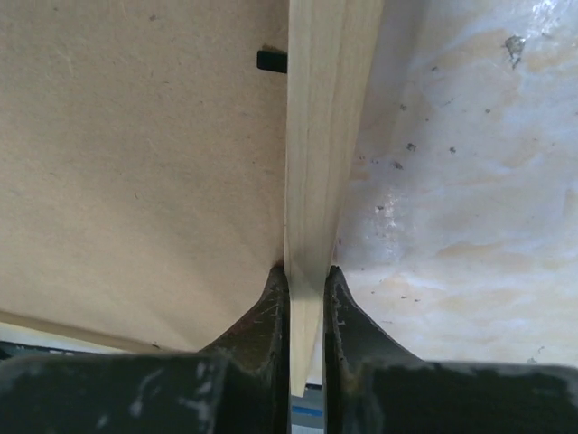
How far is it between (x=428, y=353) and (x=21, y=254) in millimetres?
209

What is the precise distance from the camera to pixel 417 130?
93mm

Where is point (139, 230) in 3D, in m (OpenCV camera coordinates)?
(-0.057, 0.005, 0.154)

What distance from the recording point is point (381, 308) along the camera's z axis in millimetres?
170

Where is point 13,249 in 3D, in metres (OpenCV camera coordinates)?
(-0.130, 0.015, 0.195)

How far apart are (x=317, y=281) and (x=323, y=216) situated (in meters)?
0.028

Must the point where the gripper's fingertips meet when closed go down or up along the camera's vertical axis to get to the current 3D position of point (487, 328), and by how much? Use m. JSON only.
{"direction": "down", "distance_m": 0.027}

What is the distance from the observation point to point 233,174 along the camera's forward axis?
0.117m

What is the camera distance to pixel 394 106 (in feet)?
0.295

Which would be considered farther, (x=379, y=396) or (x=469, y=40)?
(x=469, y=40)

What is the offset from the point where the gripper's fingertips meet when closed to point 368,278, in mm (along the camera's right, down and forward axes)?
(23, 3, 4)

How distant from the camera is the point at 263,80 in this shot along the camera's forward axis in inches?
3.54

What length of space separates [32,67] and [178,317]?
14.9 cm

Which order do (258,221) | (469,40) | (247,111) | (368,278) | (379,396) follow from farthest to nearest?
1. (368,278)
2. (258,221)
3. (247,111)
4. (469,40)
5. (379,396)

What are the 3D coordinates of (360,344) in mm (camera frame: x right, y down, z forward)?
(14, 25, 77)

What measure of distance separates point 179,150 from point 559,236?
0.114 metres

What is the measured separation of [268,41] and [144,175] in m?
0.065

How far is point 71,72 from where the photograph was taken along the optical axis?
0.101 metres

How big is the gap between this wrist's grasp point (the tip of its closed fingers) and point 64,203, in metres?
0.095

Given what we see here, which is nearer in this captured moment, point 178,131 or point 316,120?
point 316,120

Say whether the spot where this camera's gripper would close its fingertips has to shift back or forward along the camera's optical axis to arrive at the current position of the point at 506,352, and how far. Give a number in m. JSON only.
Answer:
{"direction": "forward", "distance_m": 0.028}

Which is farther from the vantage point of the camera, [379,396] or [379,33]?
[379,33]

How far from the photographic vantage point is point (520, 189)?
9.9 cm

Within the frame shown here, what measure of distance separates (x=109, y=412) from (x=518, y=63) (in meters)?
0.088

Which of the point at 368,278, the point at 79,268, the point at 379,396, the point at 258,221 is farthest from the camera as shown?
the point at 79,268

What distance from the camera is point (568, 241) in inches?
4.33

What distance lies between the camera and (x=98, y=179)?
0.134 m
